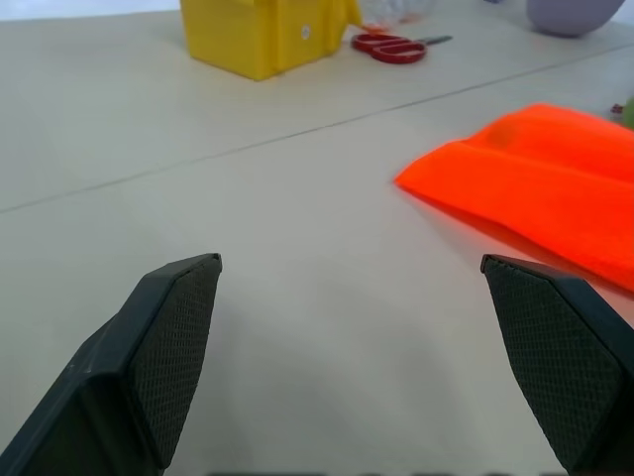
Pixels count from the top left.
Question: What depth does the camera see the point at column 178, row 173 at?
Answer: 240 mm.

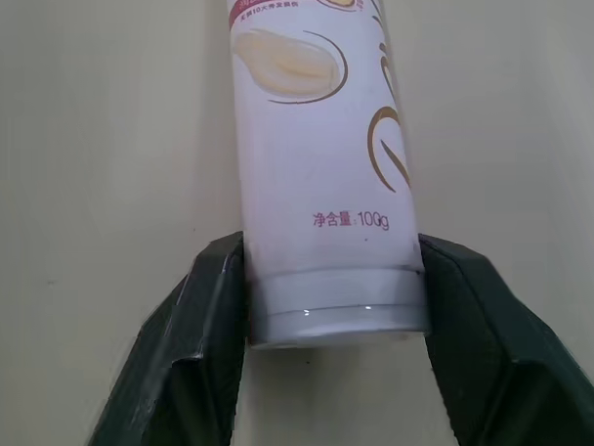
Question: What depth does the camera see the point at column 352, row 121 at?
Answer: 90 mm.

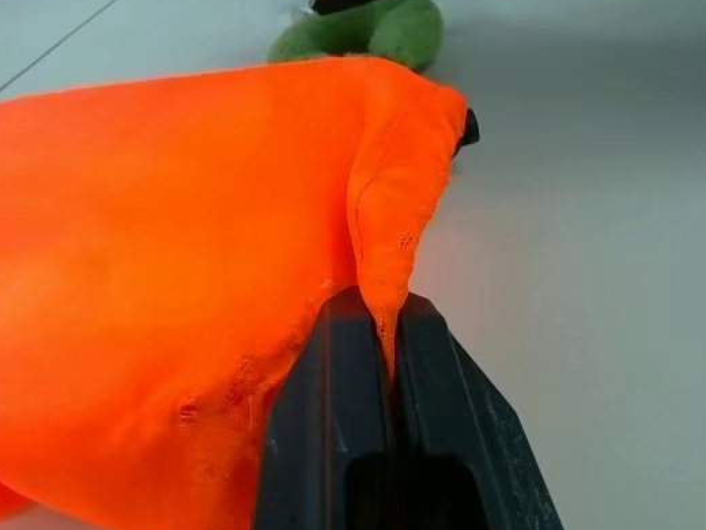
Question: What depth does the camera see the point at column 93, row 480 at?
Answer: 86 mm.

